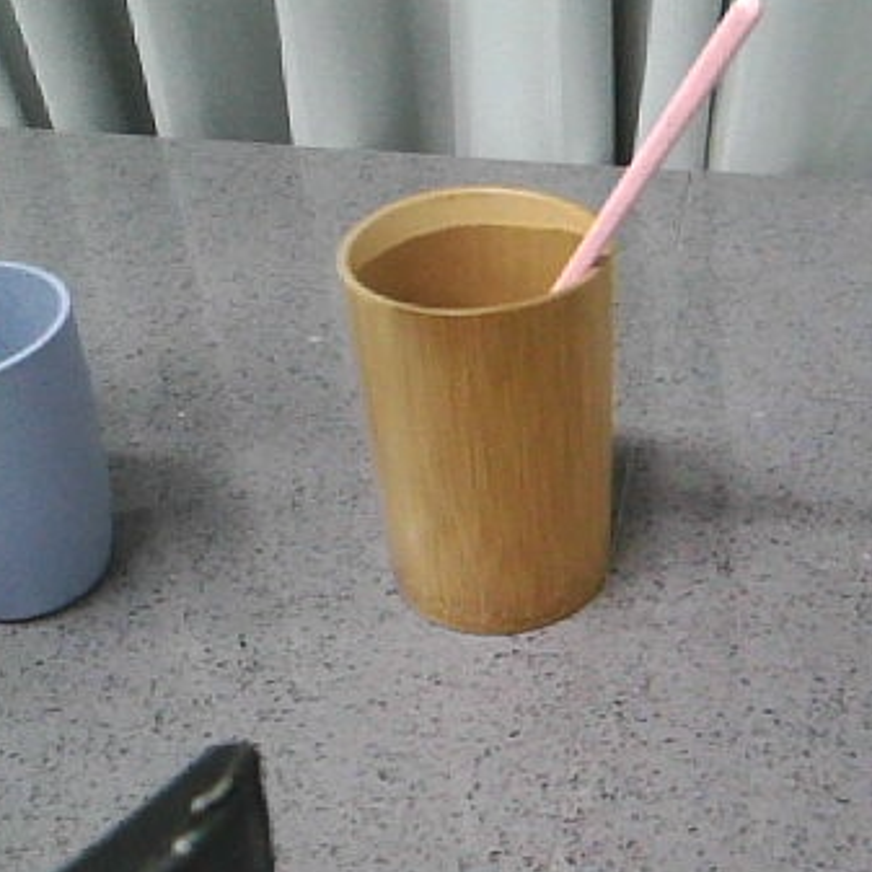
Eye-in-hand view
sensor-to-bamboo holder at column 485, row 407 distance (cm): 36.9
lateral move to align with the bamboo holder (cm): 4.3 to the left
